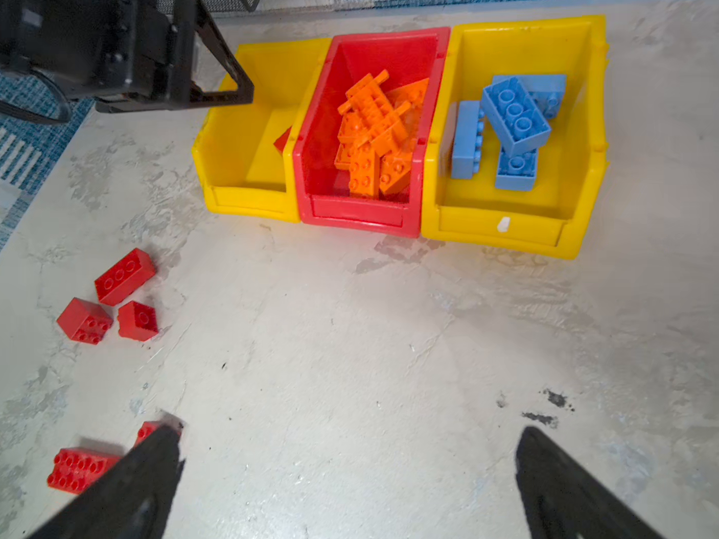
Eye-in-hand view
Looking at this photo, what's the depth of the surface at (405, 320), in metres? 0.315 metres
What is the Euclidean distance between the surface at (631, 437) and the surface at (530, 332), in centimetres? 8.7 centimetres
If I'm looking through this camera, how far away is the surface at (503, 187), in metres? 0.321 metres
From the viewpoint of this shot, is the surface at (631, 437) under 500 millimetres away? Yep
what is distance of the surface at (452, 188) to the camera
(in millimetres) 341 millimetres
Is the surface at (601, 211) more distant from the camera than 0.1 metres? Yep
